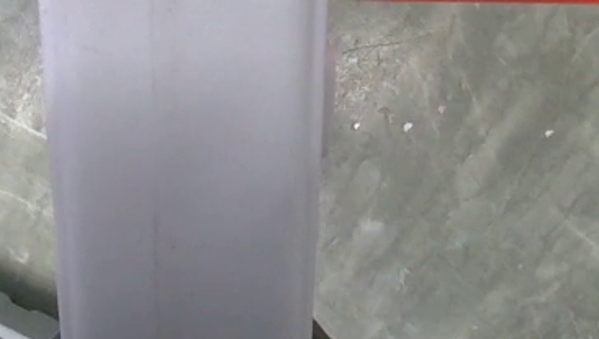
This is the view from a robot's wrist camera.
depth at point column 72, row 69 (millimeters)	70
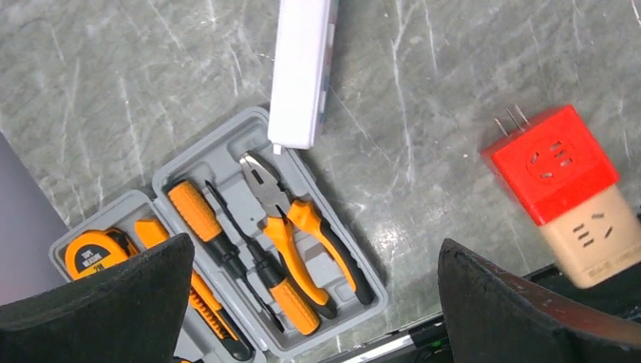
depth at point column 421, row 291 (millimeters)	359
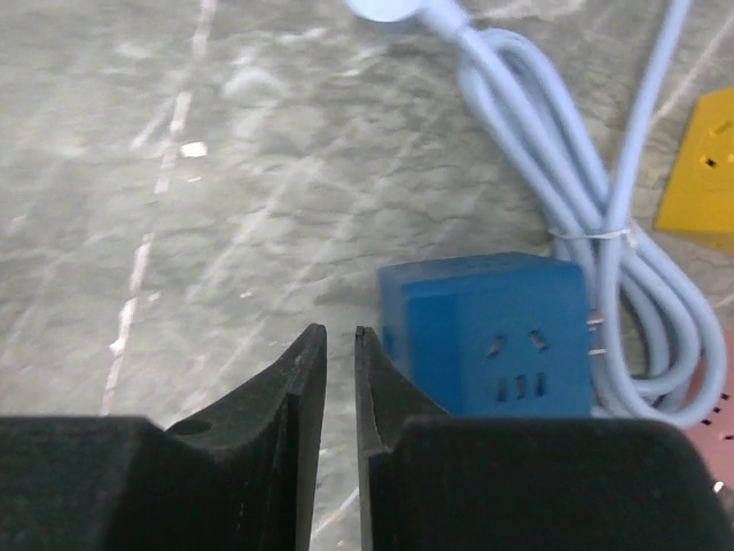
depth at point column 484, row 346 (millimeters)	153
